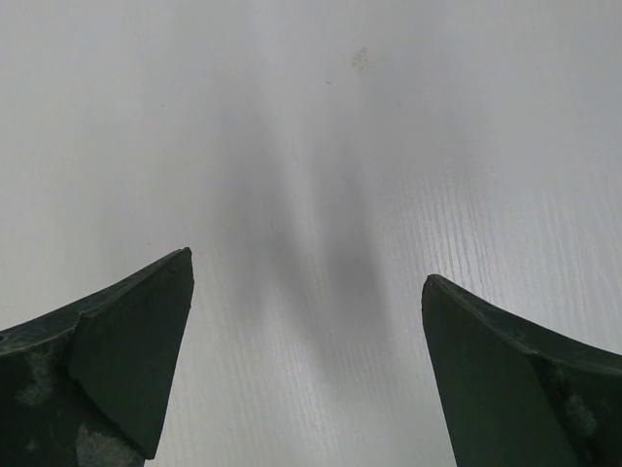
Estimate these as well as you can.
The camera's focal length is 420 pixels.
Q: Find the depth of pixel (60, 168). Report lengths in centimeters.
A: 24.5 cm
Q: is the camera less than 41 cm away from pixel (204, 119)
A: yep
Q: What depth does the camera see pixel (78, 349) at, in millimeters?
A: 81 mm
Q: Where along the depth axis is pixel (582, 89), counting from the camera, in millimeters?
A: 222 mm
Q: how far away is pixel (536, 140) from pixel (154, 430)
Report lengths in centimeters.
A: 22.2 cm
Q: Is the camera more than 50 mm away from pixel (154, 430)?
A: yep
